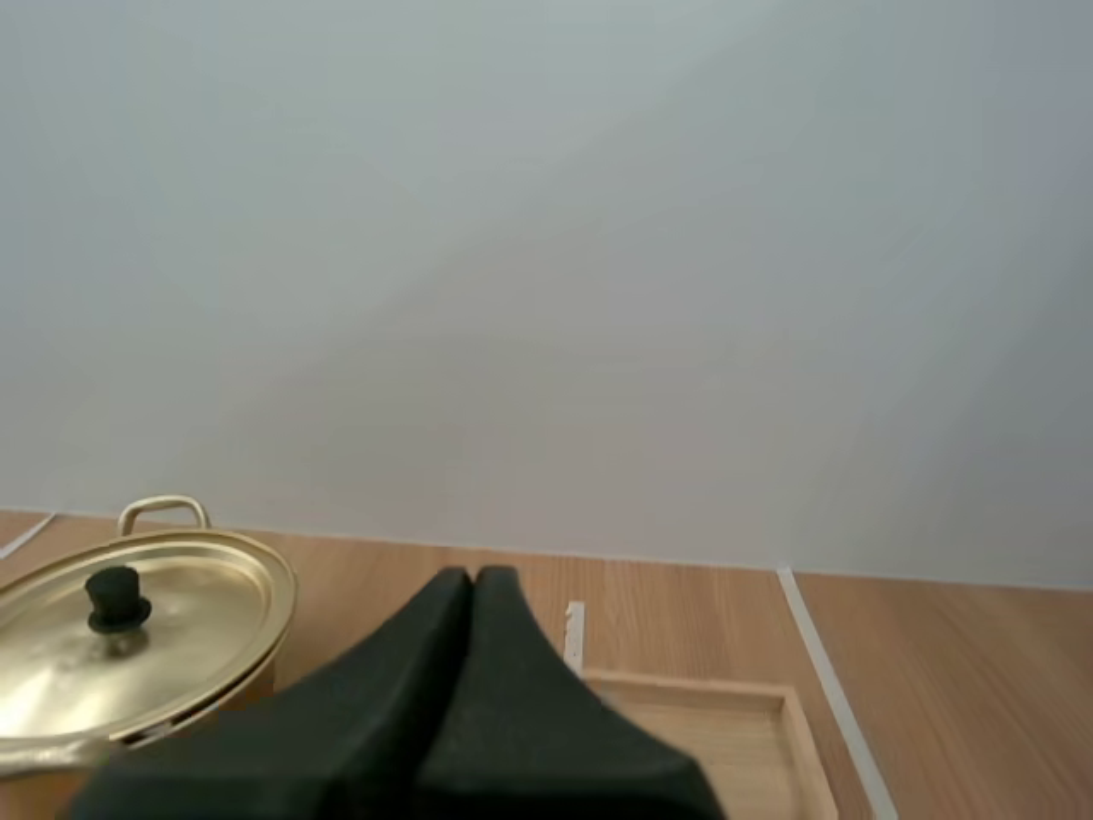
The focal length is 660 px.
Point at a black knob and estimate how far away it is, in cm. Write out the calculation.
Location: (120, 605)
Opposite edges: (115, 568), (121, 631)
Size in pixels = √((121 - 115)² + (631 - 568)²) = 63 px
Actual size ≈ 3.2 cm
Depth = focal length · actual size / size in pixels = 660 · 3.2 / 63 = 33.5 cm
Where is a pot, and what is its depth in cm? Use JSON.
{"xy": [146, 632], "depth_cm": 33.2}
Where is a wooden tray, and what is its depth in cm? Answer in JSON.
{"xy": [745, 730], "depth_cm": 37.2}
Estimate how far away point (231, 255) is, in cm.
46.2
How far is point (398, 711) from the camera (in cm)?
6.4
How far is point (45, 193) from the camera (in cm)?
45.3
